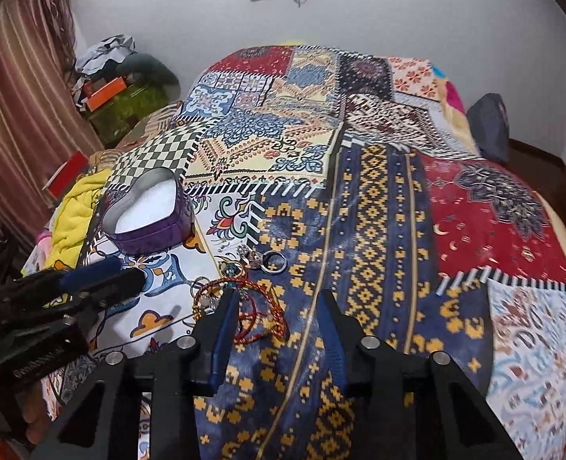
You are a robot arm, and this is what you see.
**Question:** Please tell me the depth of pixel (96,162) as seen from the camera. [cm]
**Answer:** about 81.5 centimetres

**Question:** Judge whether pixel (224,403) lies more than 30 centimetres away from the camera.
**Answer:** no

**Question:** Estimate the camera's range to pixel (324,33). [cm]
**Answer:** about 101.4 centimetres

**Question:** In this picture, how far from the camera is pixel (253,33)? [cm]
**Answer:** about 108.6 centimetres

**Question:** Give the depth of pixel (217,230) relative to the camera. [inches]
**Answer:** about 8.9 inches

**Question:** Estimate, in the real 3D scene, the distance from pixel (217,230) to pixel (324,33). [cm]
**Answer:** about 137.8 centimetres

